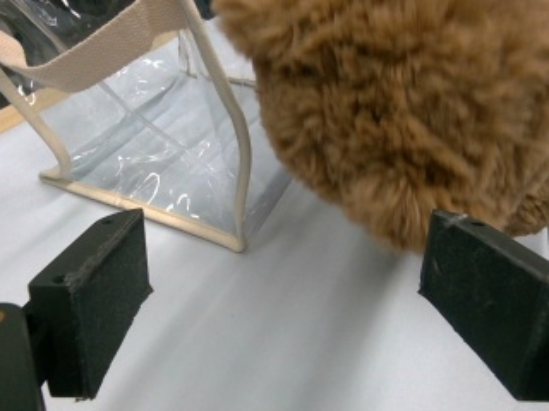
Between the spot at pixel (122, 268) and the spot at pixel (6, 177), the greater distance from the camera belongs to the spot at pixel (6, 177).
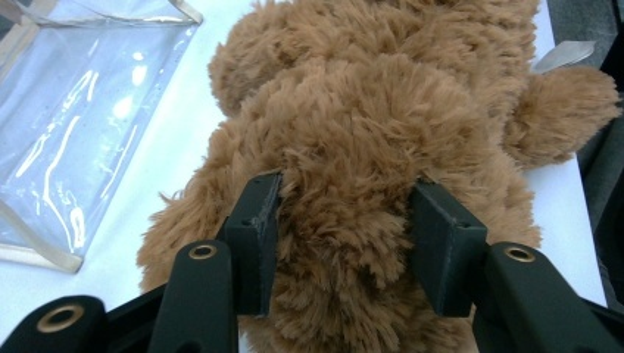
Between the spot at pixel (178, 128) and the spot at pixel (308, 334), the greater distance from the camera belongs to the spot at pixel (178, 128).
